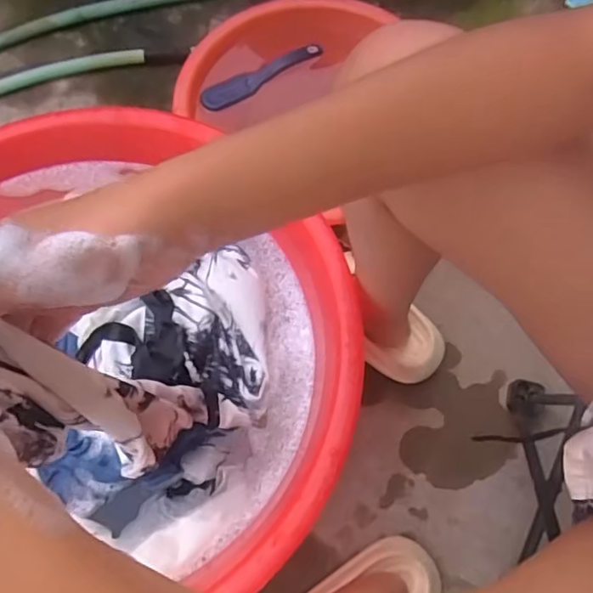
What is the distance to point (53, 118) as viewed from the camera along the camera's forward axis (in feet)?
2.19

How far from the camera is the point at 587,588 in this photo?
0.34m

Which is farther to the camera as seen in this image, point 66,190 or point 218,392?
point 66,190

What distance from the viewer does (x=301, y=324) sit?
66.2 cm

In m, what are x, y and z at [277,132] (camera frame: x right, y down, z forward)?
(-0.008, -0.070, 0.245)

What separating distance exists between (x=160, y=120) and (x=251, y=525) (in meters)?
0.46

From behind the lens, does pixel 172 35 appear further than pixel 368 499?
Yes

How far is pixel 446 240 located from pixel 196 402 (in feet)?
1.01

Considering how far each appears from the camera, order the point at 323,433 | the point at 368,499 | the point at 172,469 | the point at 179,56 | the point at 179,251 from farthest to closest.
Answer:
the point at 179,56, the point at 368,499, the point at 172,469, the point at 323,433, the point at 179,251

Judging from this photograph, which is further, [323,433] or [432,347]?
[432,347]

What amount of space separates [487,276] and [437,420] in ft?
1.19

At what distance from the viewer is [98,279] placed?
0.22 metres

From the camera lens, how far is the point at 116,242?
21.9cm

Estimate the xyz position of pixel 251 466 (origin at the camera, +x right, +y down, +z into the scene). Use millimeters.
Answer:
(-48, 182, 607)

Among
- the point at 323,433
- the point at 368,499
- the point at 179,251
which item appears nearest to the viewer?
the point at 179,251

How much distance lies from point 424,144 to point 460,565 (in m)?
0.56

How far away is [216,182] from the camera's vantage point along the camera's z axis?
0.775 feet

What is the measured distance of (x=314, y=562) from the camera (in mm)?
669

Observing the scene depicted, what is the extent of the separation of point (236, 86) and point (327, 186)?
0.59 metres

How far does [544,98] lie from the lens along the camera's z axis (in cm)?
26.7

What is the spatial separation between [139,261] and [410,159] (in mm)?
136

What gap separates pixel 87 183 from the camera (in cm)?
70.4

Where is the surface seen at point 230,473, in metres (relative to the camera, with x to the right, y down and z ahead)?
(-0.070, 0.189, 0.608)
